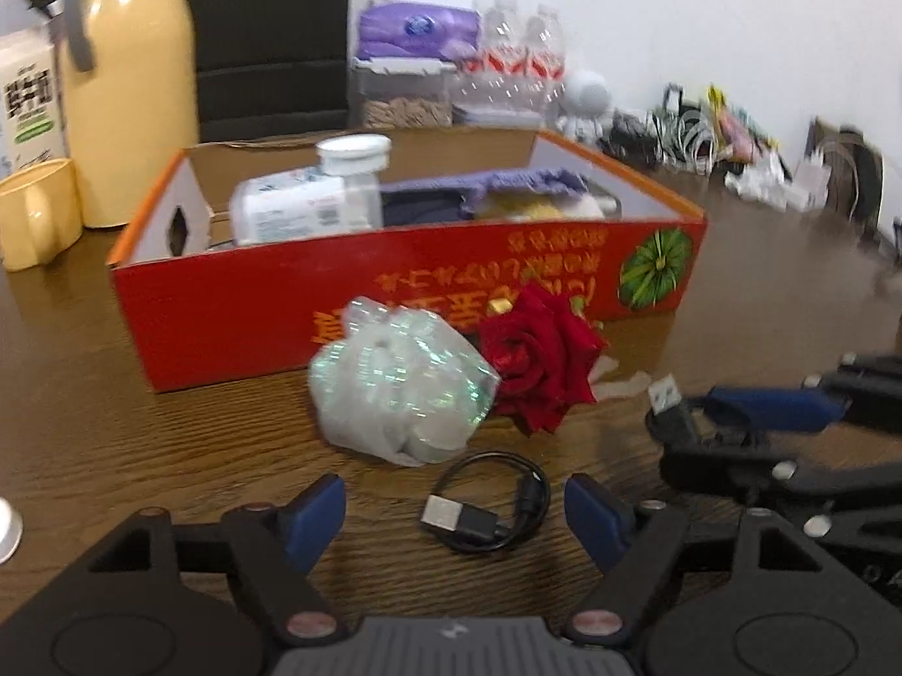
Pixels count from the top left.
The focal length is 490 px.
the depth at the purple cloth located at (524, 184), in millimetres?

It's 263 millimetres away.

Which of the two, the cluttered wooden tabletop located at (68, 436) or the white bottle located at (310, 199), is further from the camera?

That's the white bottle.

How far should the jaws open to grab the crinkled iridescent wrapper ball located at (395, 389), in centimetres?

6.8 centimetres

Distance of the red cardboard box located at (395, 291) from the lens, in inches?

Maybe 8.6 inches.

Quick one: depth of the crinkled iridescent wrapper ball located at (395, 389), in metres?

About 0.161 metres from the camera.

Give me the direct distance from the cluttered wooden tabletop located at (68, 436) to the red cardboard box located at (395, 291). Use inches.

Somewhere around 6.9 inches.

